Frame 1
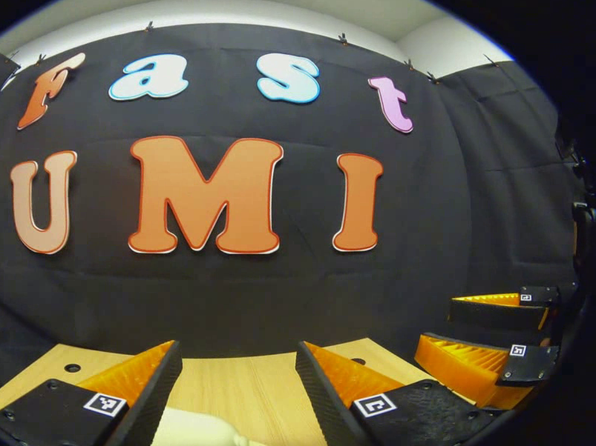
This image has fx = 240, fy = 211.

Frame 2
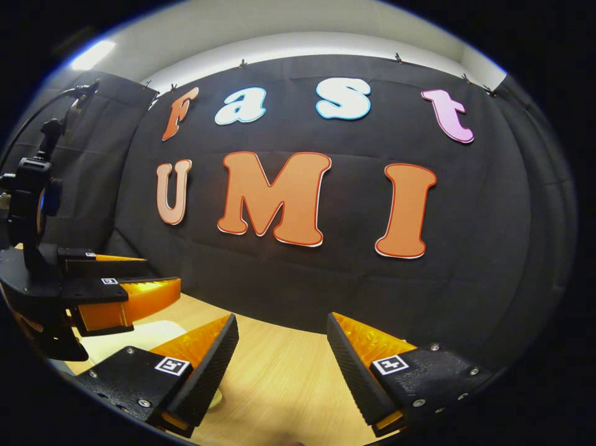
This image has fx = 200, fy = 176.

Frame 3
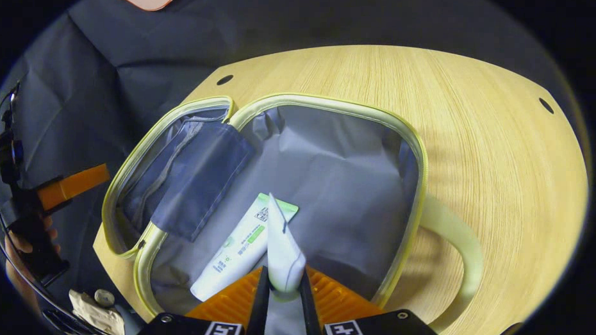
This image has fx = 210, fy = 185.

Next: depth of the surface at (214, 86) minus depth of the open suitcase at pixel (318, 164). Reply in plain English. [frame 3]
The distance from the camera to the surface at (214, 86) minus the distance to the open suitcase at pixel (318, 164) comes out to 23.9 cm.

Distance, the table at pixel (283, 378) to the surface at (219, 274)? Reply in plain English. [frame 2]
The Euclidean distance from the table at pixel (283, 378) to the surface at (219, 274) measures 44.9 cm.

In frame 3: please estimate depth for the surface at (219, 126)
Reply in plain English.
The z-distance from the camera to the surface at (219, 126) is 22.6 cm.

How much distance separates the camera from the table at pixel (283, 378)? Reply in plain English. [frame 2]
The estimated depth of the table at pixel (283, 378) from the camera is 33.8 cm.

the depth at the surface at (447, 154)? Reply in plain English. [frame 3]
The surface at (447, 154) lies at roughly 19.9 cm from the camera.

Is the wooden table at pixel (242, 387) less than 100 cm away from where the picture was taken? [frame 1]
yes

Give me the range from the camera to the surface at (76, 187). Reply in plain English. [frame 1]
Looking through the camera, the surface at (76, 187) is about 41.7 cm away.

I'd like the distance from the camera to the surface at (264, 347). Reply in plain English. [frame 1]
The surface at (264, 347) has a depth from the camera of 68.0 cm.

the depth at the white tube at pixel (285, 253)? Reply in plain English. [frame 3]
Along the camera's viewing axis, the white tube at pixel (285, 253) is 11.5 cm out.

